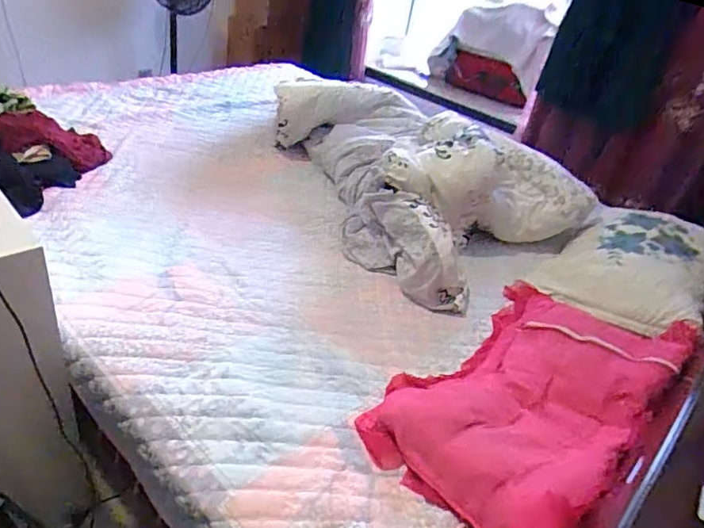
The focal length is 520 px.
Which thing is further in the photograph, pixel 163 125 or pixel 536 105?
pixel 536 105

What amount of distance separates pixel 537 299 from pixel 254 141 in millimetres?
1229

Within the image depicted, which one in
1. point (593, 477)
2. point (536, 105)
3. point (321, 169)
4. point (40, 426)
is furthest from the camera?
point (536, 105)

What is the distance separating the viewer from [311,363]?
3.564 ft

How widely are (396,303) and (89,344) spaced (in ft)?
2.326

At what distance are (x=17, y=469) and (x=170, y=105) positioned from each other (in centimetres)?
143.4

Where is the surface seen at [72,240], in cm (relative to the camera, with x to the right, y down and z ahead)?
(-71.2, -6.0, 128.6)

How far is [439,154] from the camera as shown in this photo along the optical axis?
1475mm

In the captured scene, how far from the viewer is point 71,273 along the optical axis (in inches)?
45.64

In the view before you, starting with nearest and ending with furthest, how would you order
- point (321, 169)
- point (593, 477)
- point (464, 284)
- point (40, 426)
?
point (593, 477) → point (40, 426) → point (464, 284) → point (321, 169)

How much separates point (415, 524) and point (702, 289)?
0.943 m

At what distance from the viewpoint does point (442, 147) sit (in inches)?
59.03

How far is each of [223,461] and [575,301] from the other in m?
0.971

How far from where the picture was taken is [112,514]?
120.1cm

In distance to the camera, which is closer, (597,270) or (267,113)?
(597,270)

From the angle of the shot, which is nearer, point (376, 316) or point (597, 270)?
point (376, 316)

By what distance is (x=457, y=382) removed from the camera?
106.7cm

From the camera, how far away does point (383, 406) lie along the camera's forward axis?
39.09 inches

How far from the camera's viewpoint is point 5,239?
952 millimetres

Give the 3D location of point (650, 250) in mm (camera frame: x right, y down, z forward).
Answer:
(766, -36, 1401)

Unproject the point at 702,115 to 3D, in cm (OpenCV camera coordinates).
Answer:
(127.7, -54.5, 200.2)

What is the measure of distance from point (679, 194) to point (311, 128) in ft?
4.633

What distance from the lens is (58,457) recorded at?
44.02 inches
